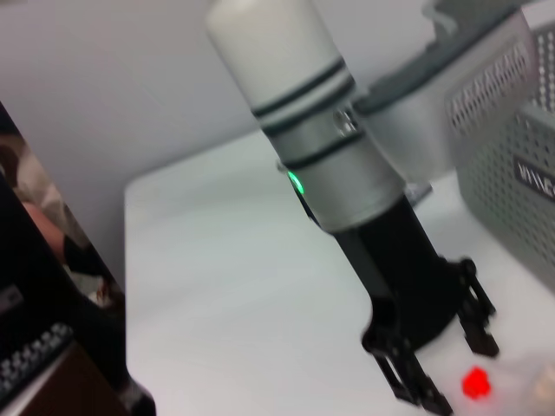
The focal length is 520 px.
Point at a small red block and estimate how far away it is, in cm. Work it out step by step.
Pixel: (477, 387)
Edges: (462, 387), (487, 379)
Span in the image = sqrt((487 - 462)**2 + (387 - 379)**2) = 26 px
Physical span ~ 1.7 cm
Depth = focal length * physical span / span in the image = 520 * 1.7 / 26 = 34.0 cm
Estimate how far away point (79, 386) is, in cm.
84.6
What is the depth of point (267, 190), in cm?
64.9
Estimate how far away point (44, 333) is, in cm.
80.2
